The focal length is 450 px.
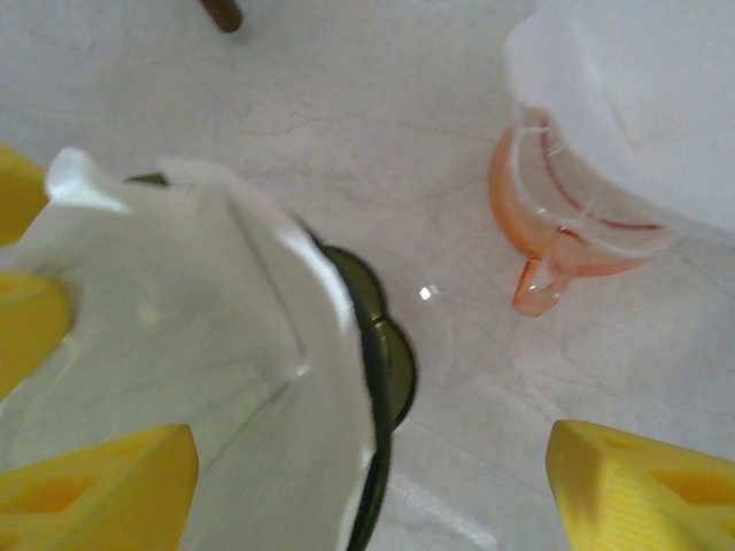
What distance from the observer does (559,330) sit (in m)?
0.257

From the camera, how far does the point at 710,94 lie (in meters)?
0.143

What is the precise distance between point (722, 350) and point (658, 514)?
0.237 m

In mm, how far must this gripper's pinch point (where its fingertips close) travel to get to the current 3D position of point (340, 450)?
6

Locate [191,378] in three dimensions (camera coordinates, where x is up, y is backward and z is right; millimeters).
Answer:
(-29, -129, -49)

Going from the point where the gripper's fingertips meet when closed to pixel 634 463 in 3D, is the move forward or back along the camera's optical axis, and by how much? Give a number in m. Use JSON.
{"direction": "back", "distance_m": 0.022}

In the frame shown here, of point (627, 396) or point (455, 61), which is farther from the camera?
point (455, 61)

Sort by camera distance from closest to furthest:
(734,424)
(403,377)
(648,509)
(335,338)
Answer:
(648,509), (335,338), (403,377), (734,424)

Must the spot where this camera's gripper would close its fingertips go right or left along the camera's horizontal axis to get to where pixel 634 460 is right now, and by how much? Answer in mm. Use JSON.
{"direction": "right", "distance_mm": 42}

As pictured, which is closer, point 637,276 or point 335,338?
point 335,338

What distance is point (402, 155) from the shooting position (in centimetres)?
28.1

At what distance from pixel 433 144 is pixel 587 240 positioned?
0.129 meters

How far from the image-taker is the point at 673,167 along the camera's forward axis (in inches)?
6.39

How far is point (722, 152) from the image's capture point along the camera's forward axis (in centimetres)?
14.8

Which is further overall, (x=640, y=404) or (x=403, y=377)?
(x=640, y=404)

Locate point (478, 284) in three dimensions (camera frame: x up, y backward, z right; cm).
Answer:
(-0.4, -26.8, 6.9)

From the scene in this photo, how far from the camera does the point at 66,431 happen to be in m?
0.117

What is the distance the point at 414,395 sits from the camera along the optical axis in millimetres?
166

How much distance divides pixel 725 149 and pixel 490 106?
0.144 metres

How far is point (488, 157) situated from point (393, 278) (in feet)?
0.303

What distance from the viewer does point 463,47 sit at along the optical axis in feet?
0.907

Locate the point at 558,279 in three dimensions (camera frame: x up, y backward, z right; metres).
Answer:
(-0.001, -0.190, 0.083)

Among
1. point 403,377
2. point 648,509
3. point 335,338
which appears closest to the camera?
point 648,509

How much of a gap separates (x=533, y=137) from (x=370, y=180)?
0.411ft

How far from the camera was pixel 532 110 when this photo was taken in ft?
0.319

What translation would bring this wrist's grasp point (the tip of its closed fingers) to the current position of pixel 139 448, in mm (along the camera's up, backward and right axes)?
(5, 14, -41)

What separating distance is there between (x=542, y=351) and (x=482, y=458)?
71 millimetres
